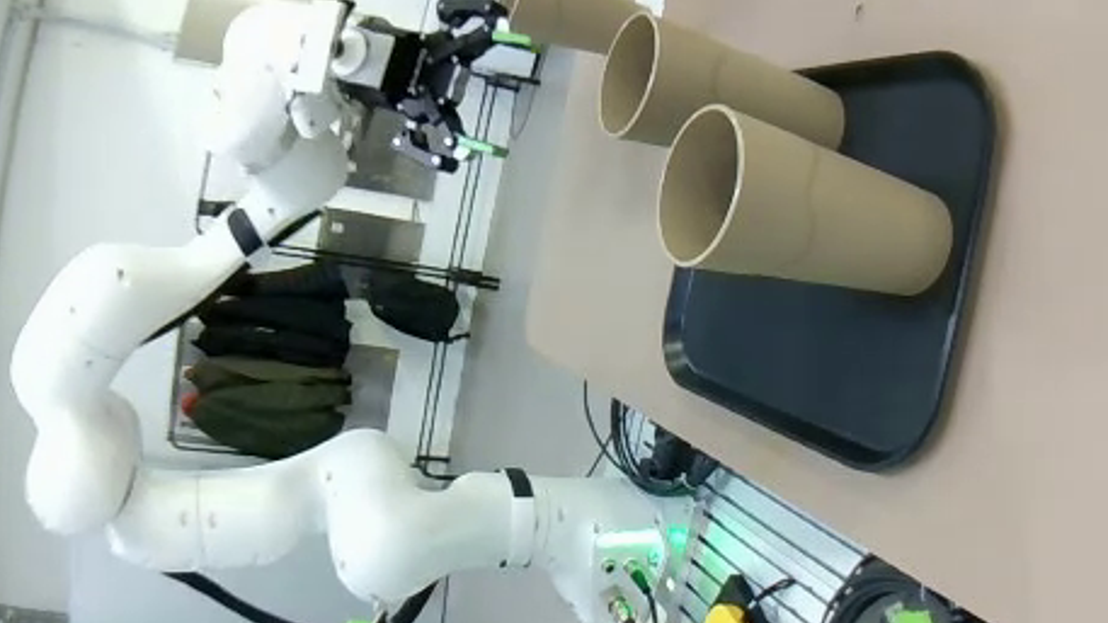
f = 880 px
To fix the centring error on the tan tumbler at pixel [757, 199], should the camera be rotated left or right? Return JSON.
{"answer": "right"}

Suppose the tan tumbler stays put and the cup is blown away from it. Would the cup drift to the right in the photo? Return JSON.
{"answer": "no"}

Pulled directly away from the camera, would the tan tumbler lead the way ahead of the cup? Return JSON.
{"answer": "no"}

